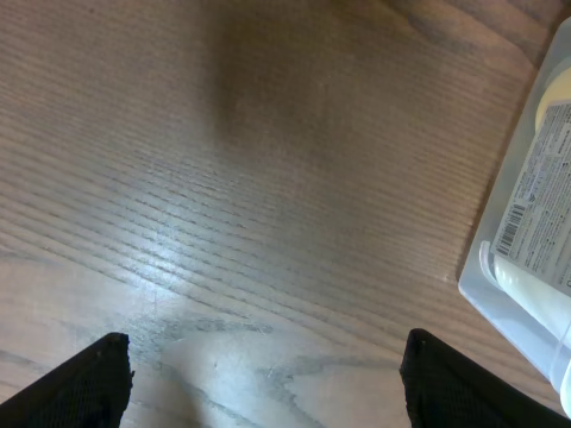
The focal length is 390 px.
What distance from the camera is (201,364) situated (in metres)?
0.238

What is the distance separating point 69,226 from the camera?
0.207 m

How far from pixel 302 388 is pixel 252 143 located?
160 mm

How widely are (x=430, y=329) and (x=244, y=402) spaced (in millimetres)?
128

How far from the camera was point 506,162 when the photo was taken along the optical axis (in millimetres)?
229

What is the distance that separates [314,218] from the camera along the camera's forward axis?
0.736 feet

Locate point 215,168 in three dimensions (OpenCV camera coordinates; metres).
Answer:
(-0.038, -0.025, 0.210)

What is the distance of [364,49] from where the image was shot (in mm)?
205

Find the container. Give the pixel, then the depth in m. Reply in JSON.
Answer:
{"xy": [570, 238], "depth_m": 0.170}

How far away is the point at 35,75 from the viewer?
187 millimetres

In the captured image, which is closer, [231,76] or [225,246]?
[231,76]

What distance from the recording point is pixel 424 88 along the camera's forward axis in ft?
0.704

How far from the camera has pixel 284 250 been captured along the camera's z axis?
227mm

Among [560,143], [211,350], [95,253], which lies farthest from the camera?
[211,350]

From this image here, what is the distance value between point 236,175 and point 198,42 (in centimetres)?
7.0

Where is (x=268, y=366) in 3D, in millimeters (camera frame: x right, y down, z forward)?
(-11, 97, 244)

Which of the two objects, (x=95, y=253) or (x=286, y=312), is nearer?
(x=95, y=253)
